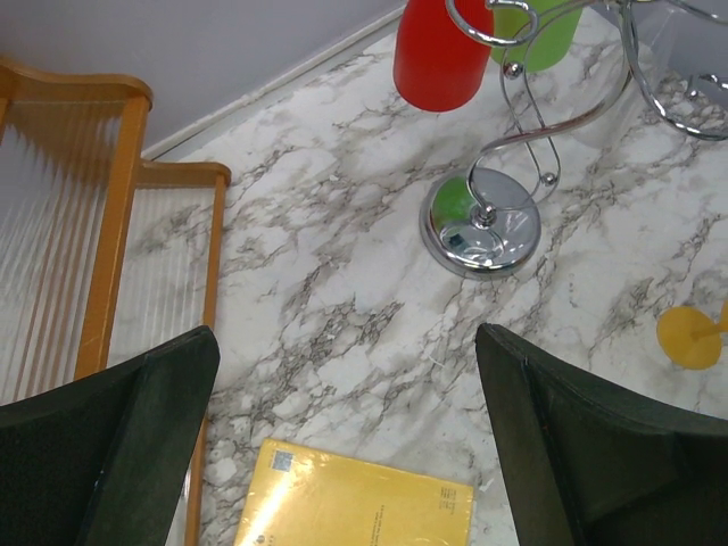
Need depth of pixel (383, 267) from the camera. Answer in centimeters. 53.0
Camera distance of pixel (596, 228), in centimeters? 55.9
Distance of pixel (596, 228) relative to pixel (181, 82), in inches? 21.4
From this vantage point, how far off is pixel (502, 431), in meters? 0.125
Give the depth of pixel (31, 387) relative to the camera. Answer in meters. 0.463
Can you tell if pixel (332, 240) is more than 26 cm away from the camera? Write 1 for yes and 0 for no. 1
